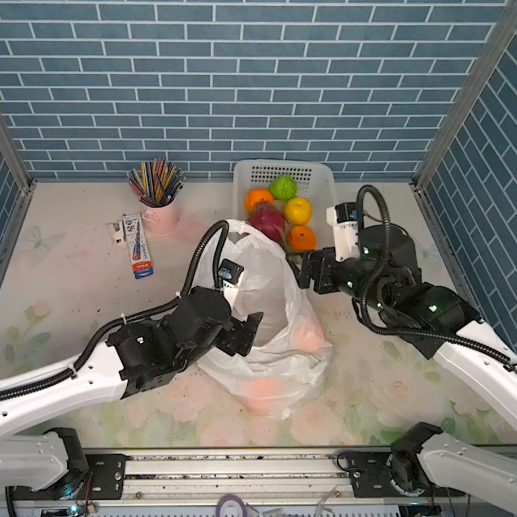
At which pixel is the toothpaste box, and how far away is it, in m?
(137, 241), 1.079 m
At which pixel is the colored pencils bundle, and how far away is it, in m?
(155, 182), 1.055 m
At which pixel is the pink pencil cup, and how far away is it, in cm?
(162, 220), 105.0 cm
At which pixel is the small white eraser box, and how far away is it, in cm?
(116, 234), 108.0 cm
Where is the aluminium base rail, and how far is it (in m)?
(281, 503), 0.729 m
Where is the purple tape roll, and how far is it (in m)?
(225, 498), 0.739 m
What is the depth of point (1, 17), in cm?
90.2
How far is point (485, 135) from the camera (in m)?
1.002
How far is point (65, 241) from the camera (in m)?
1.098
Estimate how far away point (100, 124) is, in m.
1.117
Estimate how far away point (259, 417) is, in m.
0.818
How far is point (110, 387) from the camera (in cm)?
49.6
